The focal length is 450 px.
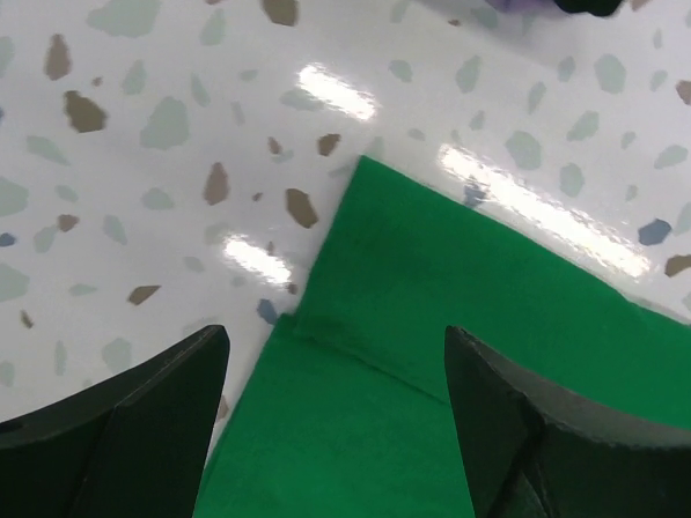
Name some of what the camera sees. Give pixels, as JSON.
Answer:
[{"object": "green t-shirt", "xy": [468, 326]}]

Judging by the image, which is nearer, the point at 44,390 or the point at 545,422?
the point at 545,422

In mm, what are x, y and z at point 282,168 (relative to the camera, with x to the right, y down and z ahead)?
(-30, -43, 217)

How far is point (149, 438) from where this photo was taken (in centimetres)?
9.3

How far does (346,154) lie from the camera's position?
8.44 inches

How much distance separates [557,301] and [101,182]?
0.231 m

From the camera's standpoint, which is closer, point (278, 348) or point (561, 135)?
point (561, 135)

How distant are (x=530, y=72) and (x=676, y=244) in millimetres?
109

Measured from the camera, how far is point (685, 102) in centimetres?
20.0

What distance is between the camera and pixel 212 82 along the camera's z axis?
21.3cm

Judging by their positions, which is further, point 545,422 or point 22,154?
point 22,154

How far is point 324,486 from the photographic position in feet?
0.783

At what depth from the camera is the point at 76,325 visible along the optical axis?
9.39 inches

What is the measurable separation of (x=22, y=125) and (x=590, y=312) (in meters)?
0.291

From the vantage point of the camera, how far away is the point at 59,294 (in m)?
0.236

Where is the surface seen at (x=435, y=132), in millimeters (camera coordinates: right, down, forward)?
(42, -59, 210)

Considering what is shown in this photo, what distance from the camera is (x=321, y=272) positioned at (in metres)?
0.222

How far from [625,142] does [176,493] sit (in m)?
0.225
